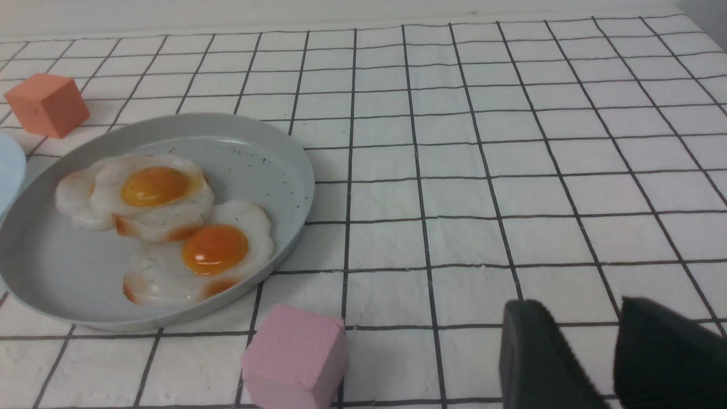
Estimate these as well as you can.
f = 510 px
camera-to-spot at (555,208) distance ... 32.5 centimeters
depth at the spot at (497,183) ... 34.5 centimeters
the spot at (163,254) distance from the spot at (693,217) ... 31.6 centimeters
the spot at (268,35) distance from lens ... 51.9 centimeters
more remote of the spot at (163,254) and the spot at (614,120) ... the spot at (614,120)
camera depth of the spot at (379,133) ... 39.1 centimeters
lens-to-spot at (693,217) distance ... 31.4 centimeters
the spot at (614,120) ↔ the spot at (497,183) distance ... 12.1 centimeters
